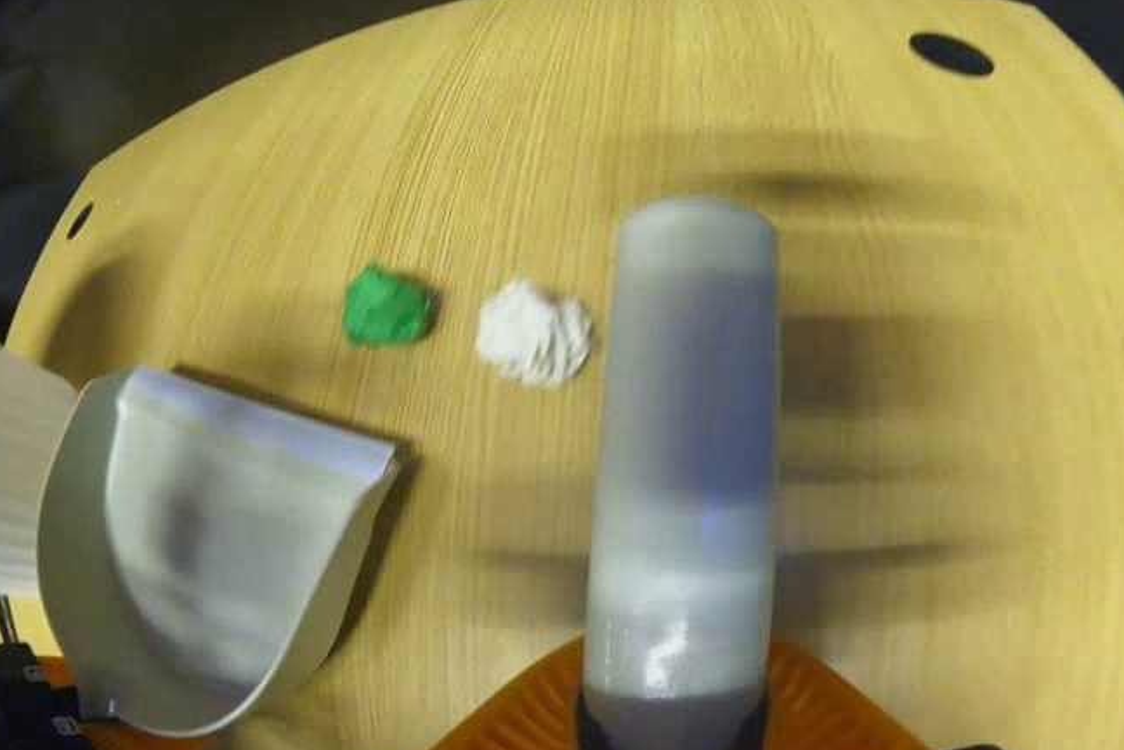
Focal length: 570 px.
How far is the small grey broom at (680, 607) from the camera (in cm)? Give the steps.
Actual size ≈ 3.3 cm
Edge pixels: (589, 602), (770, 613)
Size in pixels = sqrt((770 - 589)^2 + (613 - 602)^2) = 181 px
Distance = focal length * actual size / size in pixels = 570 * 3.3 / 181 = 10.4 cm
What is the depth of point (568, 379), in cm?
18.3
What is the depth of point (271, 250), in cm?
21.9
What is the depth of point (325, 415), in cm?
19.6
